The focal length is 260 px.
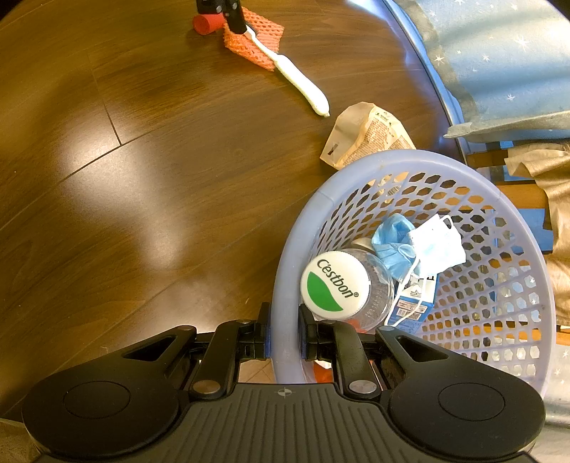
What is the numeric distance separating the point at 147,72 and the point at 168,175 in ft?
0.399

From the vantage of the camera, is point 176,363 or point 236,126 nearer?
point 176,363

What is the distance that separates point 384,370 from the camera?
7.2 cm

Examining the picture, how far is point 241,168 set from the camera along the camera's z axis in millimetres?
262

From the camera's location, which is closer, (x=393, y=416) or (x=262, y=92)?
(x=393, y=416)

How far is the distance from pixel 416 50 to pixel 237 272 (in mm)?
796

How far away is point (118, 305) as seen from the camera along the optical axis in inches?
7.72

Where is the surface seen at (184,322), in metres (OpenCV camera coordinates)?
(-0.087, 0.067, 0.226)

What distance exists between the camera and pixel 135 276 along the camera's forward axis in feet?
0.675

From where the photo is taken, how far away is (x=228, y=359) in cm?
6.9

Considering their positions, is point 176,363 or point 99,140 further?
point 99,140

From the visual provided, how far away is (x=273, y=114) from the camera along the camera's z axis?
28.5 centimetres

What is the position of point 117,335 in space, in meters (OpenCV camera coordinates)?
(-0.142, 0.075, 0.193)

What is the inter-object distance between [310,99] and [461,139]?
2.031ft

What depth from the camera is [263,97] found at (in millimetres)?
278

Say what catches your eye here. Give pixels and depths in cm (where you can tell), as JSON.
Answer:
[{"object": "small carton", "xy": [419, 303], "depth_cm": 19.4}, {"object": "bottle", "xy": [337, 285], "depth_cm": 10.0}, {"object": "lavender basket", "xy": [303, 214]}]

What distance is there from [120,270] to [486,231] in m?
0.308

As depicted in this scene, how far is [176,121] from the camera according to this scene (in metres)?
0.226
